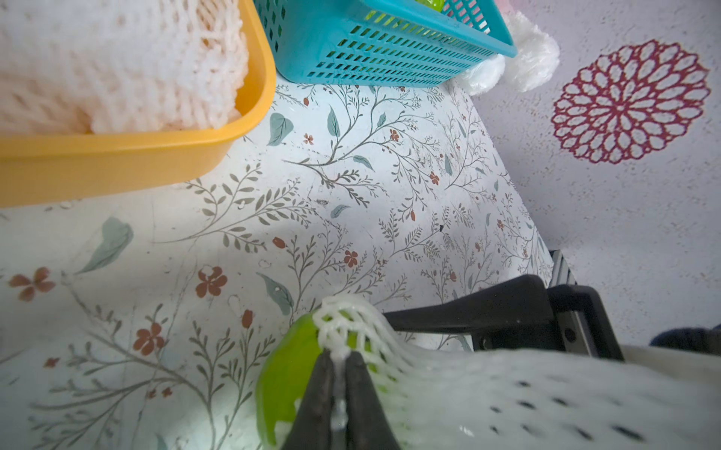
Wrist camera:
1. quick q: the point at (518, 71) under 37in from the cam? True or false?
true
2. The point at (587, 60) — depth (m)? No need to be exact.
Maybe 0.40m.
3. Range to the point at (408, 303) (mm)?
Depth: 223mm.
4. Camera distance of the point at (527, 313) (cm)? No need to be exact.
It's about 11cm away.
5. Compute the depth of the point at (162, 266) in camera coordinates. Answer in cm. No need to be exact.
Close to 13cm.
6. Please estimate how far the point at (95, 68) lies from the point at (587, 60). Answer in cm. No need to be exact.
~60cm
